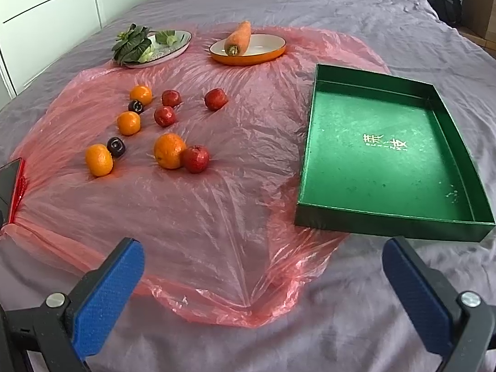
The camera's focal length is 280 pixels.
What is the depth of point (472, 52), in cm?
64.7
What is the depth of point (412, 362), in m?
0.153
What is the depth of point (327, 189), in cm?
29.6
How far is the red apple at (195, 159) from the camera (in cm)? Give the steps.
True span ≈ 3.4 cm
Edge pixels: (181, 159), (209, 159)
Span in the image = 209 - 181 = 28 px
Depth = focal length · true span / span in the image = 280 · 3.4 / 28 = 34.0 cm
